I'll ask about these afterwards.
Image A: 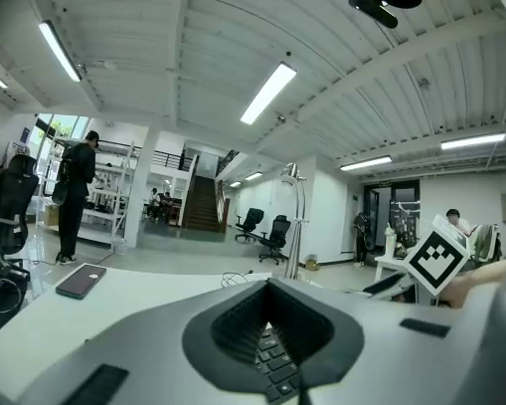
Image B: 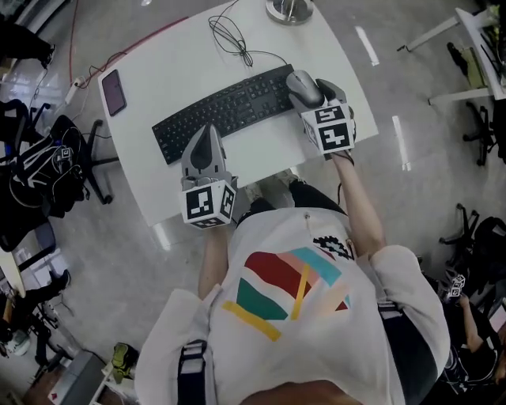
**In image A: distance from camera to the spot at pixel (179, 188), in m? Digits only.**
5.00

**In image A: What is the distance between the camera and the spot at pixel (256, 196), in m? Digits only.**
5.65

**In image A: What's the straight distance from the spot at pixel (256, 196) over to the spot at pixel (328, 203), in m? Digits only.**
2.70

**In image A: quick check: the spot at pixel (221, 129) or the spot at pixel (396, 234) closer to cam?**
spot at pixel (396, 234)

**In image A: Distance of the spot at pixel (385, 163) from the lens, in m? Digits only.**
3.20

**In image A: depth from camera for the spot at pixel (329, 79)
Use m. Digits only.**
1.59

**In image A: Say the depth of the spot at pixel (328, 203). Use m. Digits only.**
3.81

